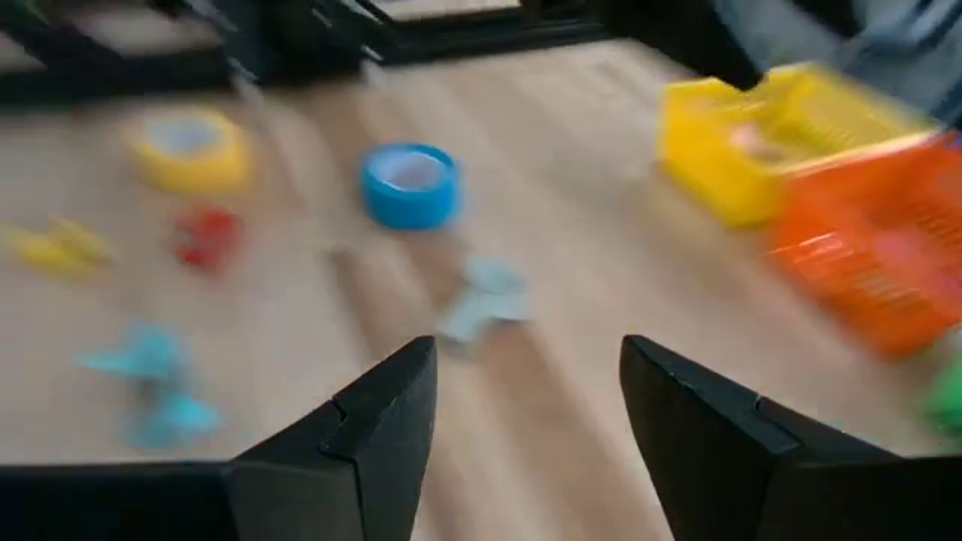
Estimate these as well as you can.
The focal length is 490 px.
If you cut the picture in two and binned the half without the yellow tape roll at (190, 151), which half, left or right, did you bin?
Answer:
right
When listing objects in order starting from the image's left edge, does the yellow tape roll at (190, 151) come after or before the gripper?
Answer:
before
